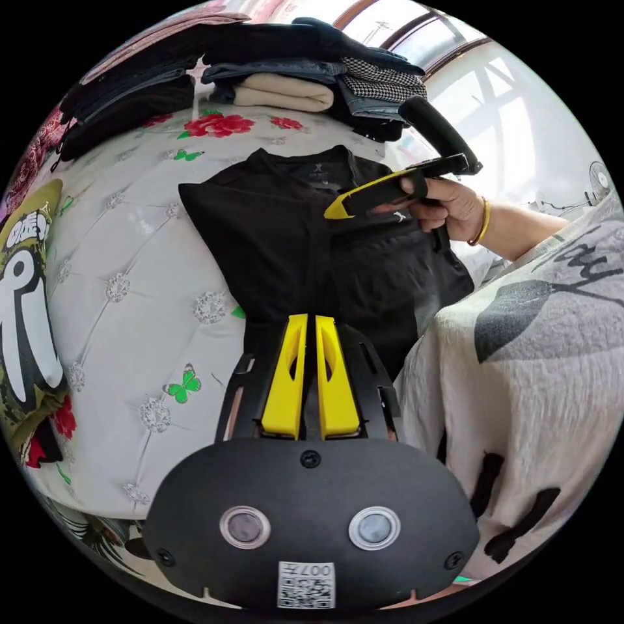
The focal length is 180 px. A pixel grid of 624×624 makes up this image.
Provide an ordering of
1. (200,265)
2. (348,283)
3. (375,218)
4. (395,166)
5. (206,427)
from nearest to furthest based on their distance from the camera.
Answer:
(206,427) → (200,265) → (348,283) → (375,218) → (395,166)

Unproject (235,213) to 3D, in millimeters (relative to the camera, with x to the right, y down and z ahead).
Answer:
(-86, -111, 179)

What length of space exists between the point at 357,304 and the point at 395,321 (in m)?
0.067

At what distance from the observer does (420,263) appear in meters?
0.297

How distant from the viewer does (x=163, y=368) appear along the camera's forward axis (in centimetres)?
13.2

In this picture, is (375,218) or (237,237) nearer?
(237,237)

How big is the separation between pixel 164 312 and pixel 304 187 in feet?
0.804

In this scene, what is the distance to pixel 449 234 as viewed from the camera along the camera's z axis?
0.553 feet

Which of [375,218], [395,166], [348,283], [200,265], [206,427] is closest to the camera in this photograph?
[206,427]

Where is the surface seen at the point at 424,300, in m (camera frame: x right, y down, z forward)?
(0.191, -0.021, 0.274)

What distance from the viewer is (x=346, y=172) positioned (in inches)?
11.16

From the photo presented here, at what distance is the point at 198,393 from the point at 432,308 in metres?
0.355

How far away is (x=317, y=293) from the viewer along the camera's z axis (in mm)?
201

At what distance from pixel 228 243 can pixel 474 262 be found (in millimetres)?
782

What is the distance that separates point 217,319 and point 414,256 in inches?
12.91

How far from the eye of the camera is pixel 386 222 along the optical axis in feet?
0.931

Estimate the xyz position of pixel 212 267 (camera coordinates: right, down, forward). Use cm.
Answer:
(-10.5, -4.8, 17.3)

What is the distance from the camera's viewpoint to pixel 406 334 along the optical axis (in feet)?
0.783

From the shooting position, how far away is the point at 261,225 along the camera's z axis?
0.628ft

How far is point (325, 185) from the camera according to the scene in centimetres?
25.9

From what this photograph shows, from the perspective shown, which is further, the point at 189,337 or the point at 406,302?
the point at 406,302

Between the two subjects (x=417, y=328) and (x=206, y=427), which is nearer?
(x=206, y=427)

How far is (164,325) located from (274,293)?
0.381 feet
